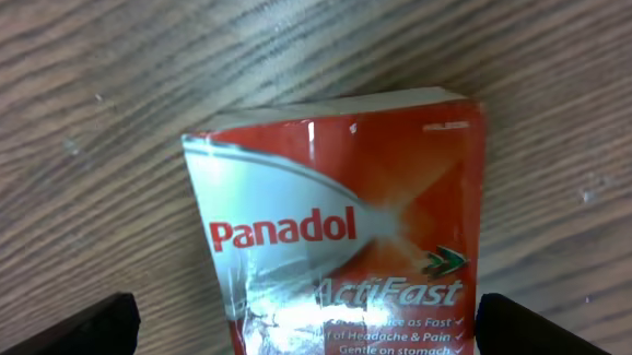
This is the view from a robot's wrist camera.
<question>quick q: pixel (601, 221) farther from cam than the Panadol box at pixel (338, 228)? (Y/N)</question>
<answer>Y</answer>
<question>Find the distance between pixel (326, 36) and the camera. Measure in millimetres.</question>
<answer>approx. 105 millimetres</answer>
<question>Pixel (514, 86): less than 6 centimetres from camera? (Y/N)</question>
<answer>N</answer>
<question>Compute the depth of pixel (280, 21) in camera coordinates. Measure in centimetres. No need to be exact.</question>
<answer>approx. 10 centimetres</answer>
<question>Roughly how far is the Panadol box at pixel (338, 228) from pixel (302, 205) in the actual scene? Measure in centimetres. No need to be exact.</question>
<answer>approx. 1 centimetre</answer>
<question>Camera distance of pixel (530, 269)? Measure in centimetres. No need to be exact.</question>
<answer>approx. 12 centimetres</answer>
